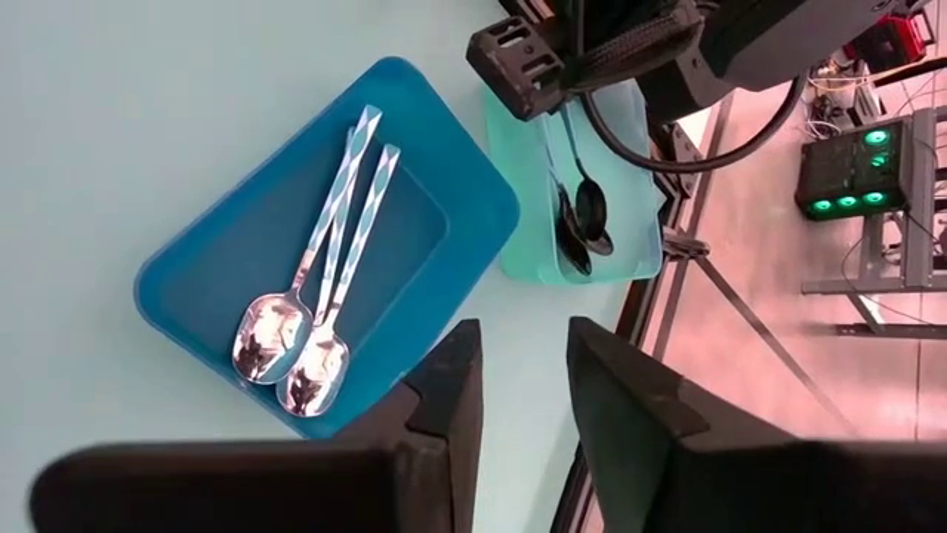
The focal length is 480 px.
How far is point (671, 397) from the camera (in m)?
0.07
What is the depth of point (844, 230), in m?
3.55
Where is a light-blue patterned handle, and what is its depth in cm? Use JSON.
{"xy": [370, 119], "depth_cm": 30.5}
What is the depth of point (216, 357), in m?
0.25
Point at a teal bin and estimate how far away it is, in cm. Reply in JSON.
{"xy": [534, 264], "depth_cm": 36.5}
